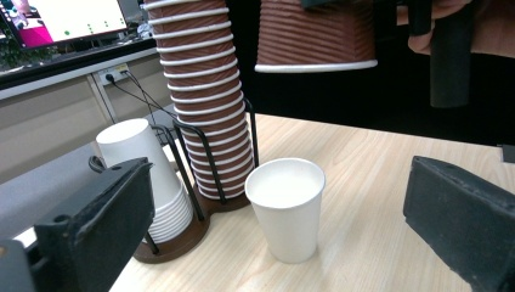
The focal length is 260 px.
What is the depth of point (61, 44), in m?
1.518
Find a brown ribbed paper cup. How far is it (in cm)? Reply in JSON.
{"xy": [317, 39], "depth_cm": 16.2}
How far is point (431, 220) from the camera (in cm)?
8.0
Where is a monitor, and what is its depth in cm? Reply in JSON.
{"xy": [47, 22], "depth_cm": 144.8}
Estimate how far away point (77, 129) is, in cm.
138.9
